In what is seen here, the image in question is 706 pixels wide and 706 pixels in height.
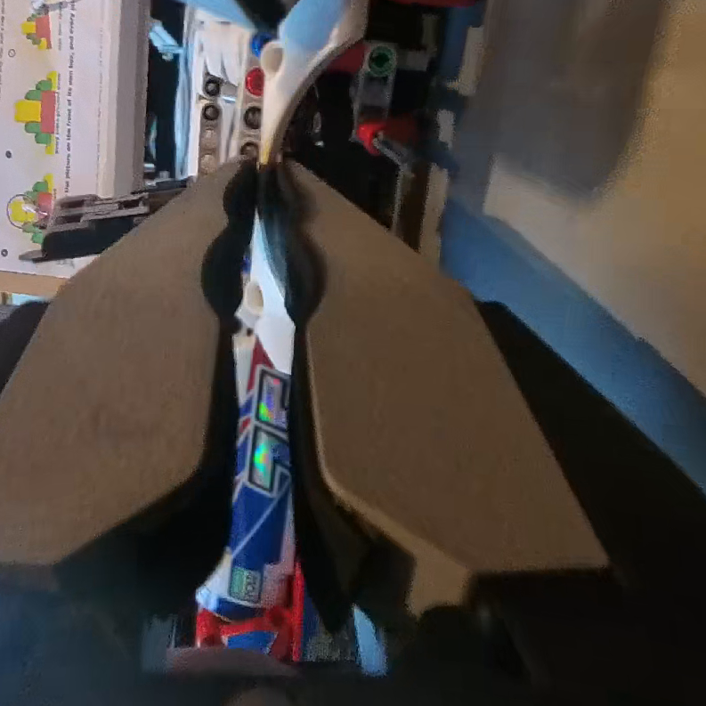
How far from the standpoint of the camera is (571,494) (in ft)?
0.25

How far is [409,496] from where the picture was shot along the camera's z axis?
7.5 centimetres

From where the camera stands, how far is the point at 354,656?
0.21 m

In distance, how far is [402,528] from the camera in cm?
7.2

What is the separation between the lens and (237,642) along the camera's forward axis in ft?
0.65
